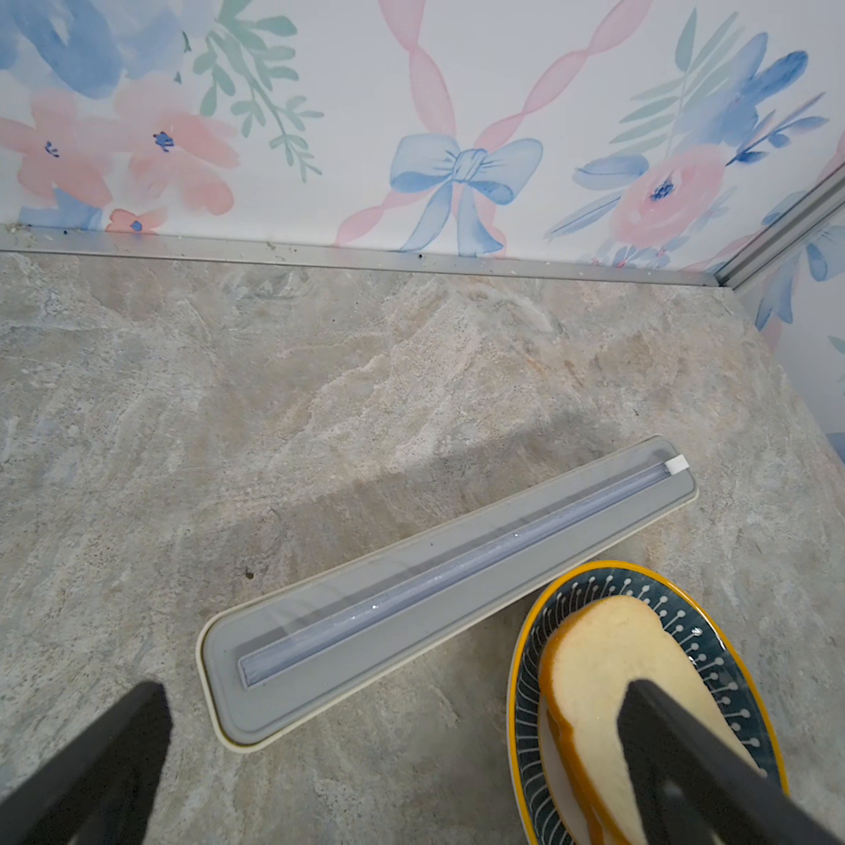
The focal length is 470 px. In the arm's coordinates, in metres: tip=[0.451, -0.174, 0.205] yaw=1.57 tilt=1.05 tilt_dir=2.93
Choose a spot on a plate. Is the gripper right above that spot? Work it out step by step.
Plate: pixel (551, 814)
Where the gripper would land: (292, 717)
Gap right in the picture ≈ 0.147 m
Gap up in the picture ≈ -0.041 m
Picture right, in the arm's axes = (cos(yaw), sin(yaw)) = (cos(1.57), sin(1.57)) = (0.001, 1.000)
Picture up, in the arm's axes = (-sin(yaw), cos(yaw)) = (-1.000, 0.001)
Move = gap right · picture right + gap up · picture up = 0.147 · (0.001, 1.000) + (-0.041) · (-1.000, 0.001) = (0.041, 0.147) m
Goal = tip + move = (0.451, -0.174) + (0.041, 0.147) = (0.492, -0.027) m
Distance to move = √(0.041² + 0.147²) = 0.153 m
Lined up (within 0.02 m)? 0.153 ≥ 0.02, so no
